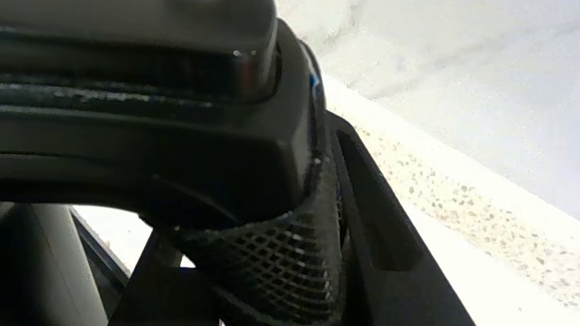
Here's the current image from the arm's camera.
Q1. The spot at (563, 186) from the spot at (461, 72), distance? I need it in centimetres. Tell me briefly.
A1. Estimated: 9.0cm.

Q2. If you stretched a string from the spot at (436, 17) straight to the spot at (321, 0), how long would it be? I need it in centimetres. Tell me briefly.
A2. Somewhere around 8.5cm.

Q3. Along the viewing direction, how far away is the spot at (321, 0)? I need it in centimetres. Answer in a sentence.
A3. The spot at (321, 0) sits about 32.4cm away.

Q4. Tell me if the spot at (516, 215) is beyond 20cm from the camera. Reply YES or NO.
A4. YES.

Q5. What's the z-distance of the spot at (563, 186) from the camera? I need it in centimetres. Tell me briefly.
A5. Roughly 28.5cm.

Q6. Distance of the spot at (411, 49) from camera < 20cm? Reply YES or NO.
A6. NO.

